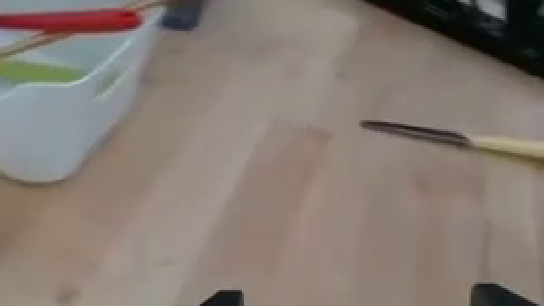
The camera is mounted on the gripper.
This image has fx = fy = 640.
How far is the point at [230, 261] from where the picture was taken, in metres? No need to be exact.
Approx. 0.39 m
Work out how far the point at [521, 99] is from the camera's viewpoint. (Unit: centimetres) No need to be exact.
Approx. 67 cm
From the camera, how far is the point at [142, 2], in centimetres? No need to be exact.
Approx. 43 cm
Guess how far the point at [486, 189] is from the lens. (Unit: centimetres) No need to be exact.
Approx. 53 cm
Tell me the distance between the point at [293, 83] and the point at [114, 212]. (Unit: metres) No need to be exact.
Approx. 0.23 m
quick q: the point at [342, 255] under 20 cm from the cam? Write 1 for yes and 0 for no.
0
